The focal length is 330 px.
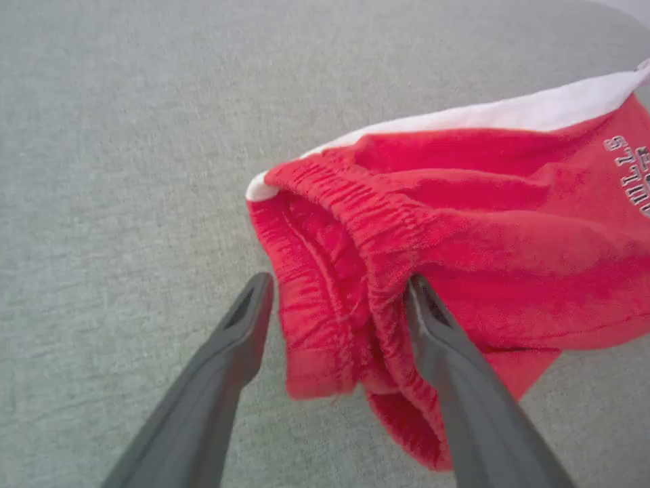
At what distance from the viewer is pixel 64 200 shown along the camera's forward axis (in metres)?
0.15

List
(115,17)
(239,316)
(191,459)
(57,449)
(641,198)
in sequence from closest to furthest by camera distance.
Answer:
(191,459), (239,316), (57,449), (641,198), (115,17)

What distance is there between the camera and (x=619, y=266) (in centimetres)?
16.1

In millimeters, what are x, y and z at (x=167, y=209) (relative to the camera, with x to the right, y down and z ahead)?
(-70, -15, 154)

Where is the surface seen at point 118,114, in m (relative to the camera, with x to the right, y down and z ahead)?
(-0.104, -0.065, 0.177)

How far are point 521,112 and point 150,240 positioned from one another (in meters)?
0.22

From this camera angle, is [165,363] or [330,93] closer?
[165,363]

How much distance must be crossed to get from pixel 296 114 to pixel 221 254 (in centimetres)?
9.5

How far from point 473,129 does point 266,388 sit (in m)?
0.16

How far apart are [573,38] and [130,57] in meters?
0.41

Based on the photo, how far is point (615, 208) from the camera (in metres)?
0.18

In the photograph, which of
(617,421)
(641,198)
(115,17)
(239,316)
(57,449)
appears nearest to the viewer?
(239,316)

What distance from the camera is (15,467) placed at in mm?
108

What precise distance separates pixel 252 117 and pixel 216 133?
0.02 metres

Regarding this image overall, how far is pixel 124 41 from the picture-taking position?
211mm

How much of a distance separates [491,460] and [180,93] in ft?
0.69

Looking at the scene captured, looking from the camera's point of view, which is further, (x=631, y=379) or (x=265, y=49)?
(x=265, y=49)

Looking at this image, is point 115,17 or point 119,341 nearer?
point 119,341

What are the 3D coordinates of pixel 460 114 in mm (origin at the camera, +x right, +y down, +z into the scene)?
(78, -74, 188)

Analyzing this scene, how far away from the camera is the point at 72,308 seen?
0.13 m

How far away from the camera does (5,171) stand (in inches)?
6.01

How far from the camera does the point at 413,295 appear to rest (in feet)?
0.29

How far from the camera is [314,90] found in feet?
0.68
